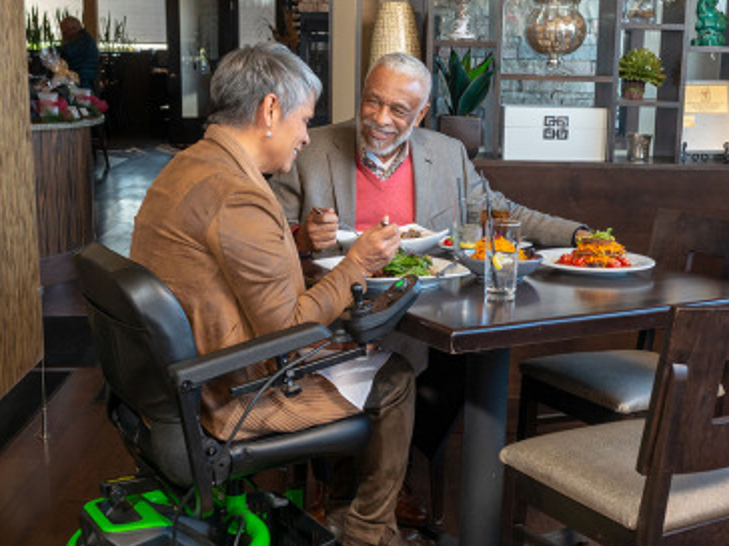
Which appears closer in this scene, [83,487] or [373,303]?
[373,303]

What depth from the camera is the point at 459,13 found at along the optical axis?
4.27 meters

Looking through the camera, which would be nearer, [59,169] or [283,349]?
[283,349]

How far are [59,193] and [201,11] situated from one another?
9297 millimetres

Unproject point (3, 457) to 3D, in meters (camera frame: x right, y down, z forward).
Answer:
(-1.18, 0.60, 3.84)

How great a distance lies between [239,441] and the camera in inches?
90.2

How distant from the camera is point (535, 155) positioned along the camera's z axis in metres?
4.22

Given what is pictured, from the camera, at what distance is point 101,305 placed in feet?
7.30

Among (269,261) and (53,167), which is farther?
(53,167)

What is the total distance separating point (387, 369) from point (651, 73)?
218 centimetres

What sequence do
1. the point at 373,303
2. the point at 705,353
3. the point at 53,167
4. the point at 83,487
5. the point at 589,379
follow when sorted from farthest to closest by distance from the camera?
the point at 53,167
the point at 83,487
the point at 589,379
the point at 373,303
the point at 705,353

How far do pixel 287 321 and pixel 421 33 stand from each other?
2338 mm

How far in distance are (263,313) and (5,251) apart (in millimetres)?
1767

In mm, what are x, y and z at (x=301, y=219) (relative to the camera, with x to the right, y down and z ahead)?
(-184, -158, 3432)

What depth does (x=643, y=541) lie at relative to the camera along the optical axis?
211 centimetres

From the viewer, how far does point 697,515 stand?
217 centimetres

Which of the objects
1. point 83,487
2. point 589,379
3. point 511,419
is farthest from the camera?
point 511,419

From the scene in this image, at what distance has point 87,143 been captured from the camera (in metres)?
7.17

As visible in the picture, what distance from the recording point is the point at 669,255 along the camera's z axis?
3.26 meters

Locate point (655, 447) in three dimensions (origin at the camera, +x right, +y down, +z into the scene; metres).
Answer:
(0.53, 0.31, 2.06)

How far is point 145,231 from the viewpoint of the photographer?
2329 mm

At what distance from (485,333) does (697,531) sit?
1.82 ft

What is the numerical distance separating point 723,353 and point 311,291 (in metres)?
0.81
